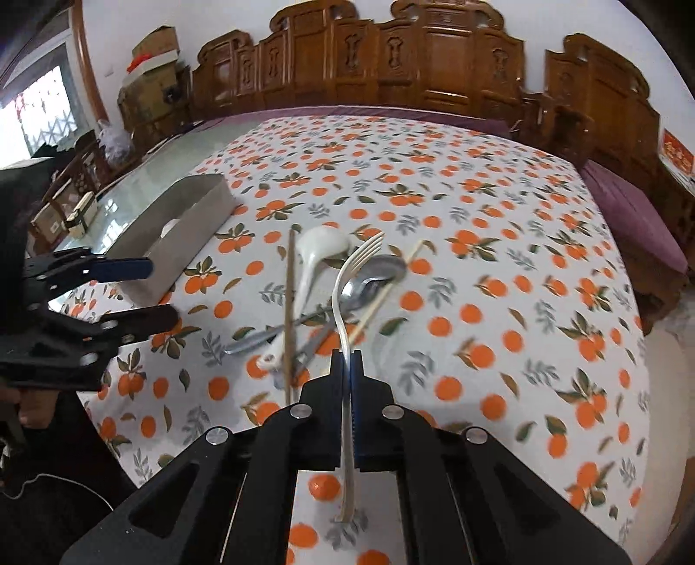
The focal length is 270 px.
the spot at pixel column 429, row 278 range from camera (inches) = 9.6
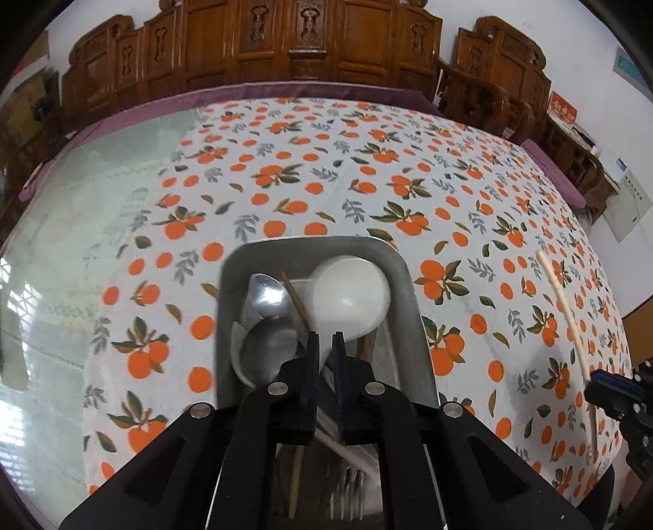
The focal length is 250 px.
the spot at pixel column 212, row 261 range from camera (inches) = 8.4
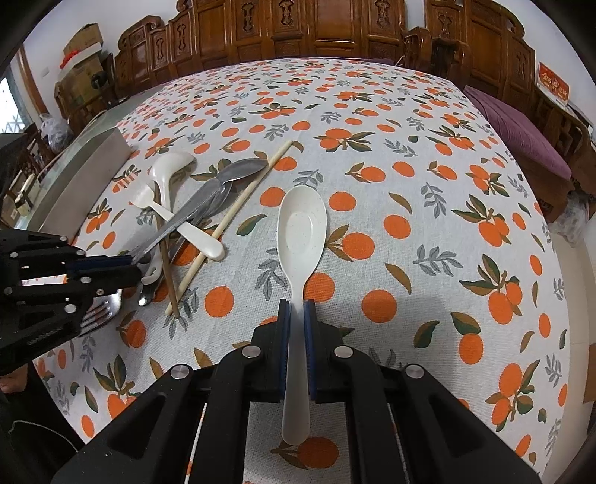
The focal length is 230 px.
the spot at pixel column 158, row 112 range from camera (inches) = 14.2
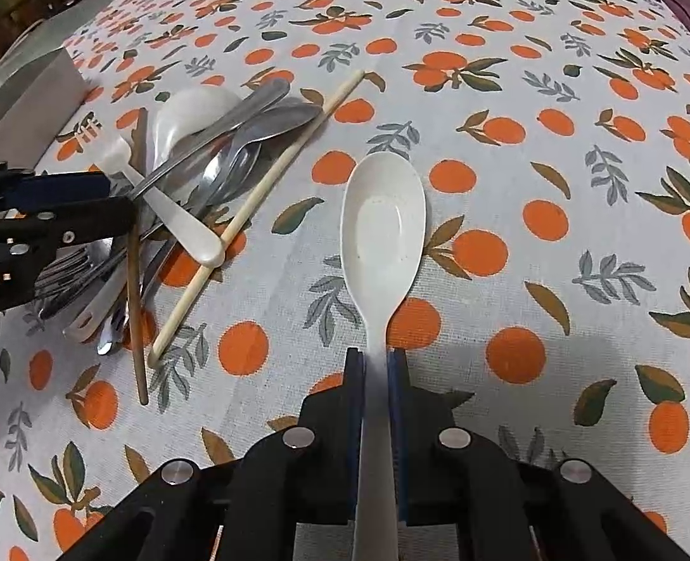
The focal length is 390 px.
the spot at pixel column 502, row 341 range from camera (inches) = 5.0
